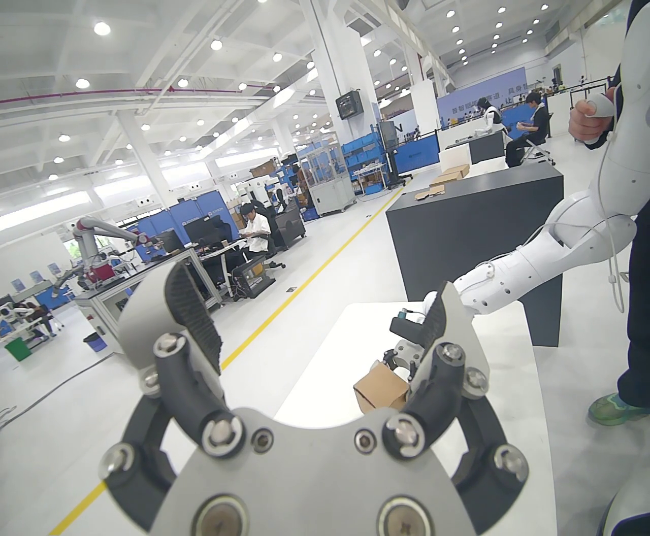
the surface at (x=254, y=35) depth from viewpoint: 4.419 m
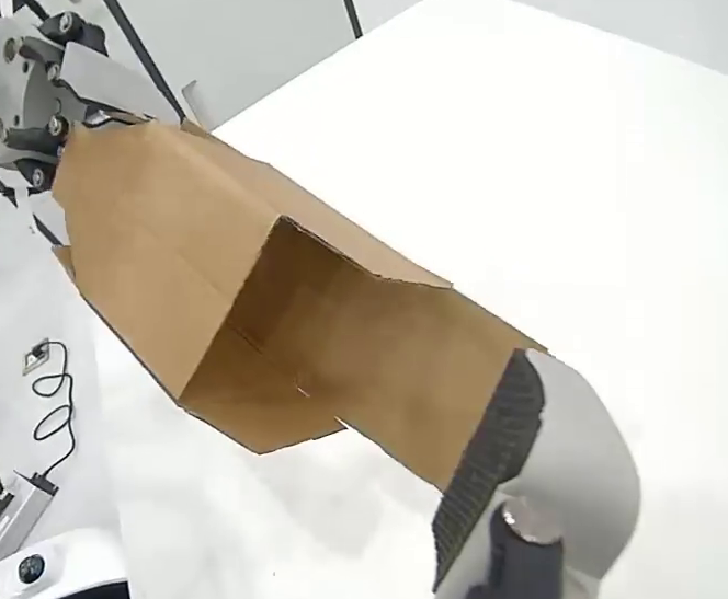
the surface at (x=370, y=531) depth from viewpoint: 0.313 m
